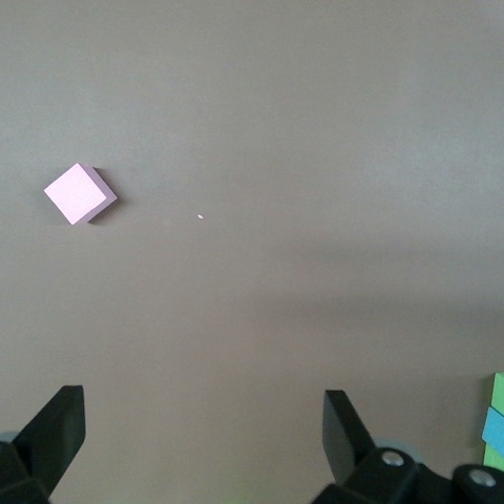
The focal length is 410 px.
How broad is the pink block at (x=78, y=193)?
6.9 cm
